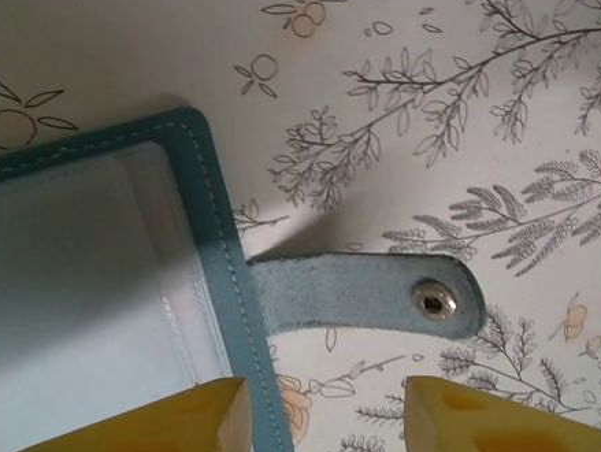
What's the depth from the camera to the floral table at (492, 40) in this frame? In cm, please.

13.8 cm or so.

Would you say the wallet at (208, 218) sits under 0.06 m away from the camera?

No.

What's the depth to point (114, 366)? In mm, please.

It's about 126 mm away.

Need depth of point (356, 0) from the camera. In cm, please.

12.0 cm.

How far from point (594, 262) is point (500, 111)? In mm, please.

I get 76 mm.

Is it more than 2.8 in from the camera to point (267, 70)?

Yes.

